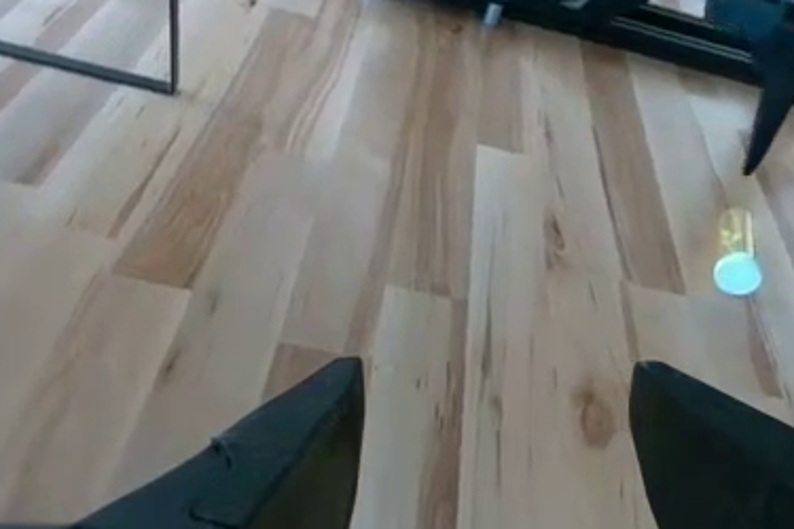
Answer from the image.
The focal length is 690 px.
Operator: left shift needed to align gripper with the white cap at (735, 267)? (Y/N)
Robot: N
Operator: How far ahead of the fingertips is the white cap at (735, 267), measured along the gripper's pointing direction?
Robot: 31.7 cm
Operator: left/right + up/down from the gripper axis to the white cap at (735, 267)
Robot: right: 17.3 cm / down: 9.0 cm
